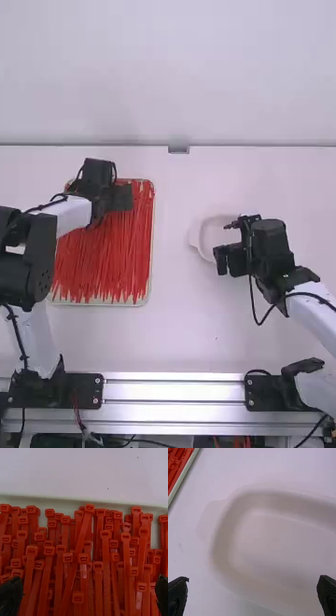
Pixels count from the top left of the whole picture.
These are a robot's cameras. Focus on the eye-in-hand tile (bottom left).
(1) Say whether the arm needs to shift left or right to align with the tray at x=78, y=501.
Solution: left
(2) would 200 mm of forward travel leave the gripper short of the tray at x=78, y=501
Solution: nope
